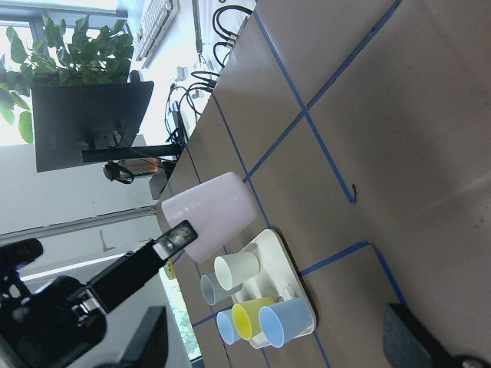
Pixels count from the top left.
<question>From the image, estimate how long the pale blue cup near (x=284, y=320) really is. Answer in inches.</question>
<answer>4.0 inches</answer>
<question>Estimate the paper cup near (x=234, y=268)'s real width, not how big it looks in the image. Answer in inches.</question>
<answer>2.6 inches</answer>
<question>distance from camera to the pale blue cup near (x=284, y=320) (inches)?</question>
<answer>25.4 inches</answer>
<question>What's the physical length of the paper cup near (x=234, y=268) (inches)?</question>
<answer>4.1 inches</answer>
